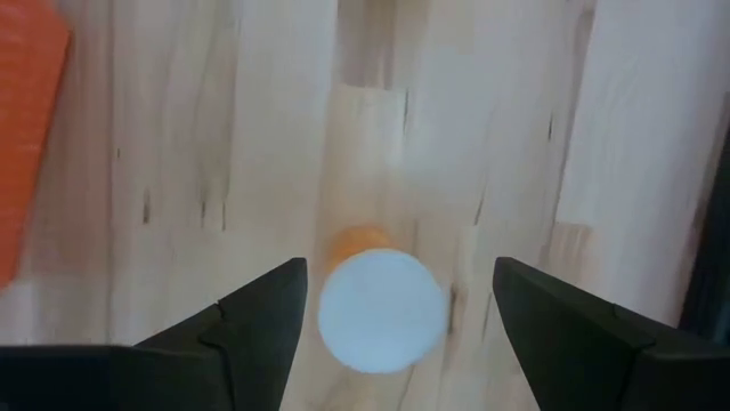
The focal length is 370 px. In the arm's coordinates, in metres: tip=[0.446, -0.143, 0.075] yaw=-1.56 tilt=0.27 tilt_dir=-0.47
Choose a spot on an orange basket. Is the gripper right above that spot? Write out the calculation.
Orange basket: at (34, 30)
Going straight down, the gripper lands at: (390, 255)
Error right in the picture ≈ -0.125 m
Error up in the picture ≈ 0.079 m
Picture right, in the arm's axes = (cos(yaw), sin(yaw)) = (cos(-1.56), sin(-1.56)) = (0.011, -1.000)
Picture up, in the arm's axes = (-sin(yaw), cos(yaw)) = (1.000, 0.011)
Move = error right * picture right + error up * picture up = -0.125 * (0.011, -1.000) + 0.079 * (1.000, 0.011) = (0.078, 0.126) m
Target = tip + move = (0.446, -0.143) + (0.078, 0.126) = (0.524, -0.017) m
Distance to move = sqrt(0.078^2 + 0.126^2) = 0.148 m
Lined up (within 0.02 m)? 0.148 >= 0.02, so no
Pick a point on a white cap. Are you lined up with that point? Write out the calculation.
White cap: at (383, 297)
Going straight down, the gripper lands at: (390, 255)
Error right in the picture ≈ -0.002 m
Error up in the picture ≈ -0.015 m
Picture right, in the arm's axes = (cos(yaw), sin(yaw)) = (cos(-1.56), sin(-1.56)) = (0.011, -1.000)
Picture up, in the arm's axes = (-sin(yaw), cos(yaw)) = (1.000, 0.011)
Move = error right * picture right + error up * picture up = -0.002 * (0.011, -1.000) + (-0.015) * (1.000, 0.011) = (-0.015, 0.002) m
Target = tip + move = (0.446, -0.143) + (-0.015, 0.002) = (0.431, -0.141) m
Distance to move = sqrt((-0.015)^2 + 0.002^2) = 0.015 m
Lined up (within 0.02 m)? 0.015 < 0.02, so yes
